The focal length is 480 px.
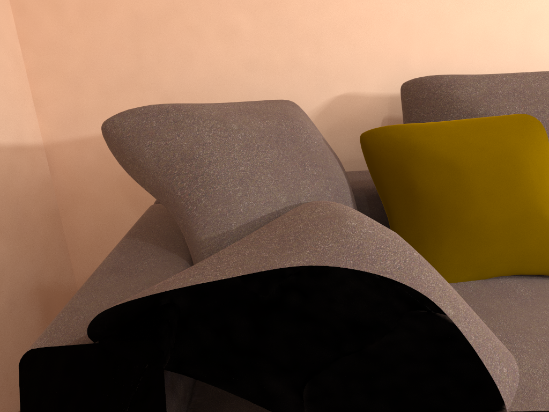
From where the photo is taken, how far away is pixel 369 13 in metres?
1.83

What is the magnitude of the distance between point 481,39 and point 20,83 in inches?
72.2

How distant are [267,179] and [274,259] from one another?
0.35 metres

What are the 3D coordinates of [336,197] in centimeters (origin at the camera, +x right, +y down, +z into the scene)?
(18, -2, 136)

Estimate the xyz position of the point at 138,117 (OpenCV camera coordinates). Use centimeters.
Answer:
(-34, -22, 120)

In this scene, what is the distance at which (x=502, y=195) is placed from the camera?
4.28ft

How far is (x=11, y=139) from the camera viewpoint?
184cm

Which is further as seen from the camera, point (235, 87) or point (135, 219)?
point (135, 219)

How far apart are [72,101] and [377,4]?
4.26 feet

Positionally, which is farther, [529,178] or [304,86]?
[304,86]

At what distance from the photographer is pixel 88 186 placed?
2119mm

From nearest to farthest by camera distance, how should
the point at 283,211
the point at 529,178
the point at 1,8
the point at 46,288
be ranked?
the point at 283,211, the point at 529,178, the point at 1,8, the point at 46,288

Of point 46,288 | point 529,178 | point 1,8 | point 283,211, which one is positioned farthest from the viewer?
point 46,288

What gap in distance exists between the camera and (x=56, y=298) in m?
2.10

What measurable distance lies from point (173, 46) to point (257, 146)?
2.92 ft

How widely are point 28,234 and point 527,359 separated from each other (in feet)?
5.87

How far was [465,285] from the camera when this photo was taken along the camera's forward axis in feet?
4.31

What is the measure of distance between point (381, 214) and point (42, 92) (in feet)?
4.83

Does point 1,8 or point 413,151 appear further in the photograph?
point 1,8

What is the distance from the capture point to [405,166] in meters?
1.37

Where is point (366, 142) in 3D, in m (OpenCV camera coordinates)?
(0.28, -0.19, 1.43)

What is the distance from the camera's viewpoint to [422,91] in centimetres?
167

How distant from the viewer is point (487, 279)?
4.43 ft
